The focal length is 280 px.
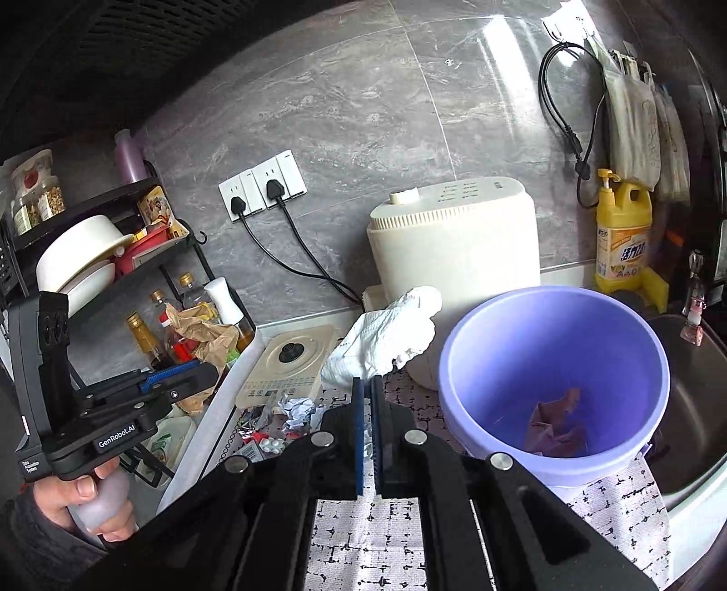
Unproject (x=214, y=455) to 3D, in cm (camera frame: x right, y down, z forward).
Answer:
(-25.9, 24.9, 38.6)

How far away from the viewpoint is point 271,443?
351 millimetres

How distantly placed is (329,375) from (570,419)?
0.914 ft

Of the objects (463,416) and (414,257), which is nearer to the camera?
(463,416)

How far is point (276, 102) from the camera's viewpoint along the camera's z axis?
376 mm

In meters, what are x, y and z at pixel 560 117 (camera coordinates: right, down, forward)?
(0.339, -0.335, 0.298)

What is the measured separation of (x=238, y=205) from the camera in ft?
1.552

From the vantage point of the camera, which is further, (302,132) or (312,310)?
(312,310)

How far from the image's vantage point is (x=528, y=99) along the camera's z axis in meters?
0.308

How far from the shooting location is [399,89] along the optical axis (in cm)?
34.6

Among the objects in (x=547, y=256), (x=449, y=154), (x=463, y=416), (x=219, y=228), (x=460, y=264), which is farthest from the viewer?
(x=219, y=228)

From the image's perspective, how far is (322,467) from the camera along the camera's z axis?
0.239 feet

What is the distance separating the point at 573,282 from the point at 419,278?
1.347ft

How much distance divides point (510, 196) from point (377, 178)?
0.270 meters

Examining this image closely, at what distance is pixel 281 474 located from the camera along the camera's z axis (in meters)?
0.062

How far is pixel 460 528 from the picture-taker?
43 millimetres

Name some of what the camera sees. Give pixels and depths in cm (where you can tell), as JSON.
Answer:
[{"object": "white tissue", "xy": [385, 337], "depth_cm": 13.0}, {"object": "purple bucket", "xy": [555, 472], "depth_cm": 10.2}, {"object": "yellow detergent bottle", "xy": [622, 237]}]

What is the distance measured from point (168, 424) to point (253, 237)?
441 millimetres
